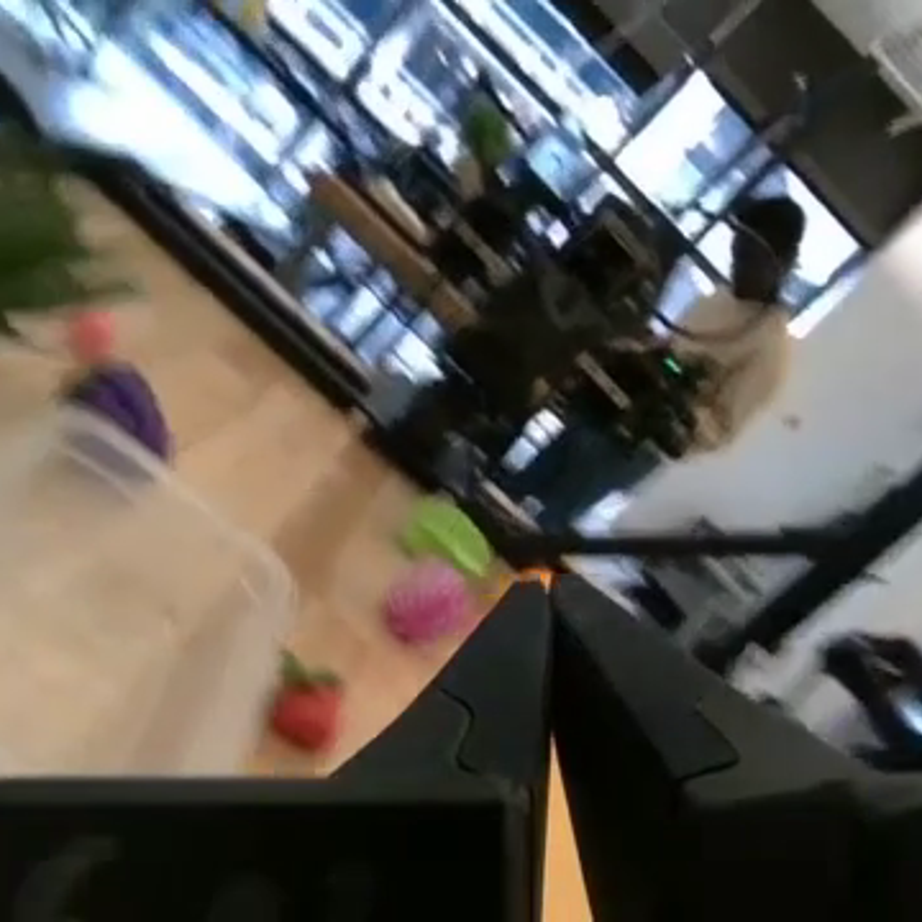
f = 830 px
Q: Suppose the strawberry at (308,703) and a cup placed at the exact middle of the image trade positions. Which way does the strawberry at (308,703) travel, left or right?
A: right
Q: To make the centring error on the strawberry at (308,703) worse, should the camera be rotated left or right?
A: right
